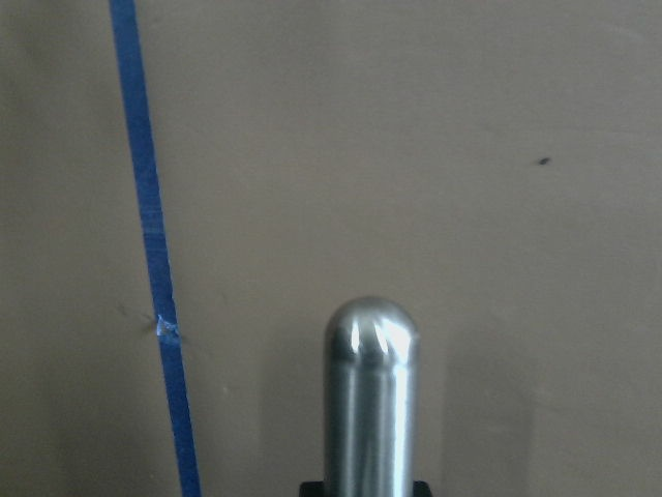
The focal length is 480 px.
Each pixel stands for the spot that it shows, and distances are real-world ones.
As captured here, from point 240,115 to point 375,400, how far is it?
0.344 feet

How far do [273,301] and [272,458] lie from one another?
7.1cm

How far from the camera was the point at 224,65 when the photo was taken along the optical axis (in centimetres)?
15.9

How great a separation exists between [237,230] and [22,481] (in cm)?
18.4

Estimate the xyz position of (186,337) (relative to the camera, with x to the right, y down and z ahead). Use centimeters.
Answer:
(-5.8, 3.4, 19.3)

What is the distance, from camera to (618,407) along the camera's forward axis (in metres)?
0.164

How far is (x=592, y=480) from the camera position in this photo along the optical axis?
6.84 inches

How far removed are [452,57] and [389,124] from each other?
2.7 centimetres

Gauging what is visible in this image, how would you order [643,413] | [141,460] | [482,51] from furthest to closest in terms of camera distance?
[141,460] > [643,413] > [482,51]

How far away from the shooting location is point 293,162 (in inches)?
6.42

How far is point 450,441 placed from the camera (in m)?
0.181

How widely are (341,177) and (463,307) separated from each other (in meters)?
0.061

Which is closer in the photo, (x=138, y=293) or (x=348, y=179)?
(x=348, y=179)

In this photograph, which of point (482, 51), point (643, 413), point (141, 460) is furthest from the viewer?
point (141, 460)

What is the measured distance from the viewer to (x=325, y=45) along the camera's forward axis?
151 mm

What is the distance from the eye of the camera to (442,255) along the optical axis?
6.38 inches

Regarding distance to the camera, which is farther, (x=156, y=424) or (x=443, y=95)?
(x=156, y=424)

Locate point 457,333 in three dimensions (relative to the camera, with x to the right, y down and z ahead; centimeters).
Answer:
(4.4, 2.9, 16.9)

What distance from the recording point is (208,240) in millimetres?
179

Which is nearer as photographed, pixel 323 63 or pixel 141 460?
pixel 323 63

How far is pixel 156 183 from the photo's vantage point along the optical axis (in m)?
0.177

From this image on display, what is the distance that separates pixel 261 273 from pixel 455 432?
0.094 metres

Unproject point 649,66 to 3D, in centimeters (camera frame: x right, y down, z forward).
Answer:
(8.9, -5.2, 13.5)
